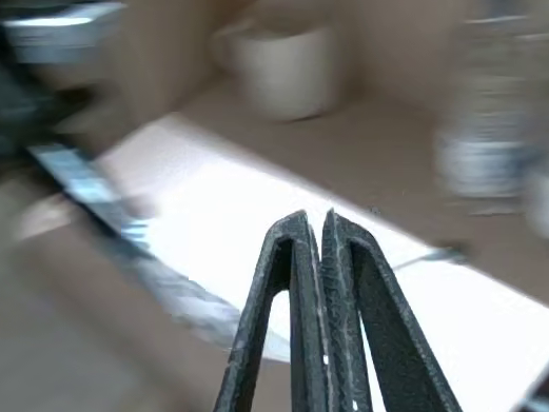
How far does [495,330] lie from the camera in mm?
496

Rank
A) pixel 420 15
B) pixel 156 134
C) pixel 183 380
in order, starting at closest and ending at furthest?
pixel 183 380 < pixel 420 15 < pixel 156 134

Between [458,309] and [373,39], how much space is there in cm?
29.4

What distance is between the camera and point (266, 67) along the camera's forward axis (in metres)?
0.677

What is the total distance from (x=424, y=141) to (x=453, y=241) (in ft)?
0.417

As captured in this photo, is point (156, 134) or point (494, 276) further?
point (156, 134)

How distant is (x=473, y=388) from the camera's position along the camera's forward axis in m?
0.466

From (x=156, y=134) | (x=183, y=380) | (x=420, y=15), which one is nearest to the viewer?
(x=183, y=380)

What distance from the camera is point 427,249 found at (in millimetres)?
558

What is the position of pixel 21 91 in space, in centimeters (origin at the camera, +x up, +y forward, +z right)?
(7.2, 42.7, -15.8)

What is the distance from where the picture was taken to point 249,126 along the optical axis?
71.6 centimetres

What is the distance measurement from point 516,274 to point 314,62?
284mm

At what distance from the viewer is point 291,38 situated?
653 mm

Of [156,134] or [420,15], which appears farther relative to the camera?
[156,134]

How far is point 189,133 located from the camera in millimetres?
729

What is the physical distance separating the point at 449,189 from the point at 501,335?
6.11 inches

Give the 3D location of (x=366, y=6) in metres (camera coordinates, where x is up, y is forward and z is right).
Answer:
(0.188, 0.656, 0.086)

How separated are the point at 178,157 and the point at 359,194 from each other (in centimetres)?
20.0

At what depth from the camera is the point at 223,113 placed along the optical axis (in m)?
0.740

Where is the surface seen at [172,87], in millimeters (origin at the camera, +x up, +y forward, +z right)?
(130, 760, -113)

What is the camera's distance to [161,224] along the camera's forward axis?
639mm

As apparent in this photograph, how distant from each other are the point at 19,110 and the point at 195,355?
21.8 centimetres
